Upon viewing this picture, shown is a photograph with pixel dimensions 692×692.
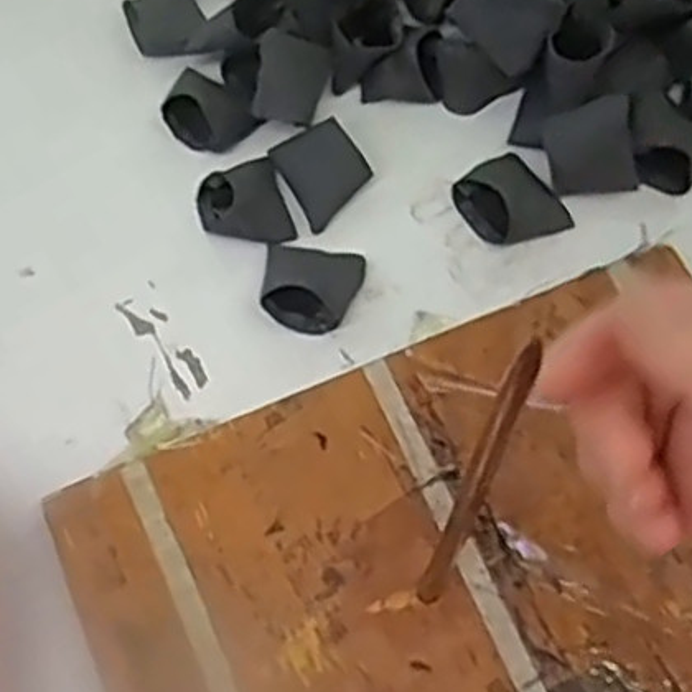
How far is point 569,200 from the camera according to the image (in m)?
0.438

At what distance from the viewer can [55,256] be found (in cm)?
42.5

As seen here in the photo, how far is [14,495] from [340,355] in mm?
139

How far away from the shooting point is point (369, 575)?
372 mm

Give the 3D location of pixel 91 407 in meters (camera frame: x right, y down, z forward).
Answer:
(-0.102, 0.025, 0.402)

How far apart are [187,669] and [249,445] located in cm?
8.4

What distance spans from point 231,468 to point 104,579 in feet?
0.201

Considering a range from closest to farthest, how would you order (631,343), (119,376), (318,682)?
1. (631,343)
2. (318,682)
3. (119,376)

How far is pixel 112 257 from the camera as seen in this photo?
0.426m

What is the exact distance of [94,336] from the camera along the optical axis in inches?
16.31

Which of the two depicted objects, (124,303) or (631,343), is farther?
(124,303)

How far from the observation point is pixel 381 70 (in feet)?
1.453

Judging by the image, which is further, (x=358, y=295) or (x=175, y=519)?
(x=358, y=295)

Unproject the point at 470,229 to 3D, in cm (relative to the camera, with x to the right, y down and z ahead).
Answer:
(5.3, -5.0, 43.6)

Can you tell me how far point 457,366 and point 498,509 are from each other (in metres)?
0.058

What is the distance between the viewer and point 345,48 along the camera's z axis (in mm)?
434

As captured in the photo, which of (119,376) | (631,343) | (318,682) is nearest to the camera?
(631,343)

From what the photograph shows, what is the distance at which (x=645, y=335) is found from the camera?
0.248 meters

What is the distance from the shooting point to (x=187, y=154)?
17.45 inches

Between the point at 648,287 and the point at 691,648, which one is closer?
the point at 648,287

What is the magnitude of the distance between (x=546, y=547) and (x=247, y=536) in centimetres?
11.0

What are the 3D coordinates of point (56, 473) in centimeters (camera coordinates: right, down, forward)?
(-11.3, 5.0, 39.0)

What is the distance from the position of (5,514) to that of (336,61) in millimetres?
234
